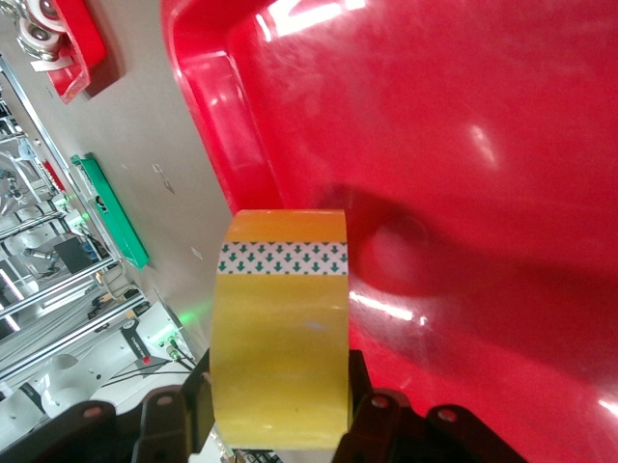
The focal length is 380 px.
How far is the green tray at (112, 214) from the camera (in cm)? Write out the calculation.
Actual size ≈ 31.0 cm
Opposite edges: (82, 158), (142, 268)
Size in pixels = sqrt((142 - 82)^2 + (268 - 158)^2) = 125 px
Depth = focal length * actual size / size in pixels = 380 * 31.0 / 125 = 94.2 cm
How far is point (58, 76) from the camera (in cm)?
60.6
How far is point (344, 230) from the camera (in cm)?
14.9
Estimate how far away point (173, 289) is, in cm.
91.9
